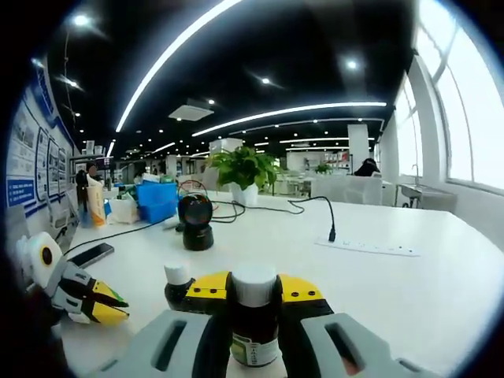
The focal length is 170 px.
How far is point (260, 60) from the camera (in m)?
2.144
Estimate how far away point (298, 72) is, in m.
2.408
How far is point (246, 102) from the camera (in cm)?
369.9
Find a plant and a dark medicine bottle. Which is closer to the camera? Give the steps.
Plant: pixel (244, 167), depth ≈ 78.9 cm
Dark medicine bottle: pixel (254, 323), depth ≈ 8.1 cm
Compare the depths: 8.1 < 78.9
Closer to the camera: dark medicine bottle
